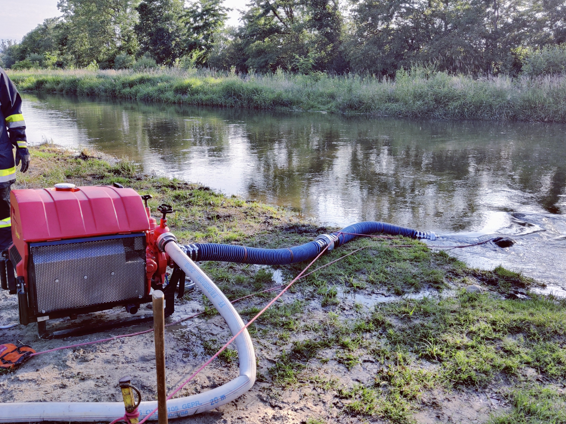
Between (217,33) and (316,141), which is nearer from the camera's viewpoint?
(316,141)

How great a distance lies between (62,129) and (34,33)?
59827 millimetres

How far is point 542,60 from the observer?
55.9 feet

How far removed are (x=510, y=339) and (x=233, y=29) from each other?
37.5 metres

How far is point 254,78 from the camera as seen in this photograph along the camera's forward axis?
72.9 feet

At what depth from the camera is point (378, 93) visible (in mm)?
17187

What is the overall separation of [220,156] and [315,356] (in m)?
7.35

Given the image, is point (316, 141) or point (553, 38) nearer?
point (316, 141)

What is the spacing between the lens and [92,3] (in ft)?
164

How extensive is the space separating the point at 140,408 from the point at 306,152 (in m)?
8.64

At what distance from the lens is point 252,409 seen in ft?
7.50

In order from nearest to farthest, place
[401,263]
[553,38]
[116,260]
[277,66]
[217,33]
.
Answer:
[116,260] < [401,263] < [553,38] < [277,66] < [217,33]

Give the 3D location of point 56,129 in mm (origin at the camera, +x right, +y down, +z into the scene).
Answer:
(-6522, -2373, 13137)

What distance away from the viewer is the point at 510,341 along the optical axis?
2.88 meters

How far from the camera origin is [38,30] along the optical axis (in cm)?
6179

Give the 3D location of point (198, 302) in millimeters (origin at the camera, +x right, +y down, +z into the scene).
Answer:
(-650, 701, 3453)

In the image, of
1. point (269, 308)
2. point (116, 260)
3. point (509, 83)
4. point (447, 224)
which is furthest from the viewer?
point (509, 83)

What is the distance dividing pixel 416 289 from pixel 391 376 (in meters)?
1.29

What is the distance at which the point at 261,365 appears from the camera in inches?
105

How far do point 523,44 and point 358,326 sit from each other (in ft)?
82.9

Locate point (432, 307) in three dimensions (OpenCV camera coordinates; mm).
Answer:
(1118, 715, 3289)

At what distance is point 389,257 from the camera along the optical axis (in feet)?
14.1

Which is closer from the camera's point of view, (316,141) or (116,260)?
(116,260)
